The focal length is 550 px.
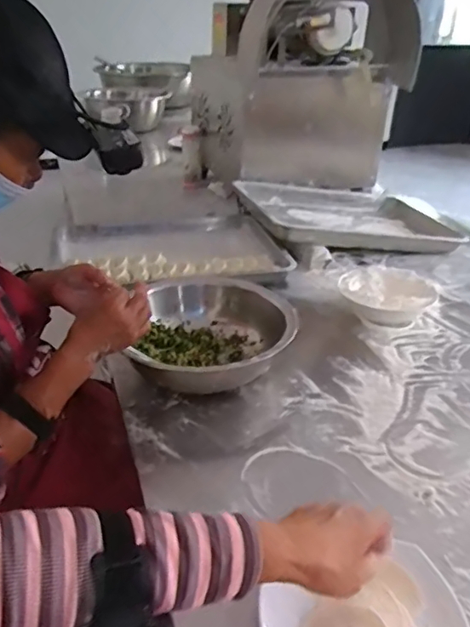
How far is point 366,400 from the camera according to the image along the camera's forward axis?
0.795 meters

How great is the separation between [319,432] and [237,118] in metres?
0.979

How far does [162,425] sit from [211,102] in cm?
121.6

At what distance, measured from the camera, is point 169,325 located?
941 mm

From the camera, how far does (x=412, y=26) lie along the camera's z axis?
4.540ft

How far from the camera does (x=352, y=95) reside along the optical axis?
56.23 inches

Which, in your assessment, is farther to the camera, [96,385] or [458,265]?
[458,265]

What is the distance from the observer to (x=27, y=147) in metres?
0.573

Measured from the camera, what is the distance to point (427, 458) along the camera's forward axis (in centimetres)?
69.7

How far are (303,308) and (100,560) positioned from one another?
795 mm

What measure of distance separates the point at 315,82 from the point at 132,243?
60.3 cm

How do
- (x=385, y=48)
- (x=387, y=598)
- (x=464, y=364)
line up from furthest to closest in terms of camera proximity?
(x=385, y=48) → (x=464, y=364) → (x=387, y=598)

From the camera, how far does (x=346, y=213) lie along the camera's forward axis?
1487 millimetres

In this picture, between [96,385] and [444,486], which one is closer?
[444,486]

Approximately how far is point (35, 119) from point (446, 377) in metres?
0.678

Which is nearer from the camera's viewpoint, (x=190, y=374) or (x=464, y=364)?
(x=190, y=374)

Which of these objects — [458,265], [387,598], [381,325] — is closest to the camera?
[387,598]

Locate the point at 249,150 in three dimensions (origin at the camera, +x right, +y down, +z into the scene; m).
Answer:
(0.035, -0.430, 1.476)

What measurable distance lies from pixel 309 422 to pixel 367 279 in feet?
1.285

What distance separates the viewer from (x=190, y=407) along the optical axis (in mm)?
775

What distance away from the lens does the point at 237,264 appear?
3.821 feet

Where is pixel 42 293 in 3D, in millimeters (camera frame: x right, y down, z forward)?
(-285, -28, 804)

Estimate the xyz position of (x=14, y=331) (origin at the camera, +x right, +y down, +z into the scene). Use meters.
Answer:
(-0.282, 0.023, 0.691)
